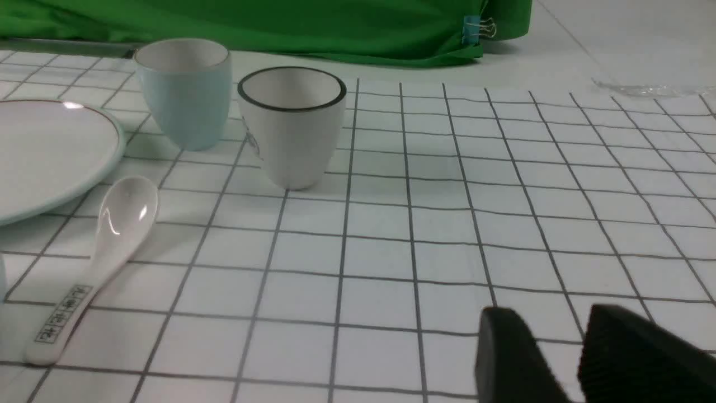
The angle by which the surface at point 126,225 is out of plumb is 67°.
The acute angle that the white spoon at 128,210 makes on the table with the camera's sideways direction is 79°.
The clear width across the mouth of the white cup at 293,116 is 0.069 m.
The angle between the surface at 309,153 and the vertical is 15°.
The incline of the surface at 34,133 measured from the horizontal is 6°.
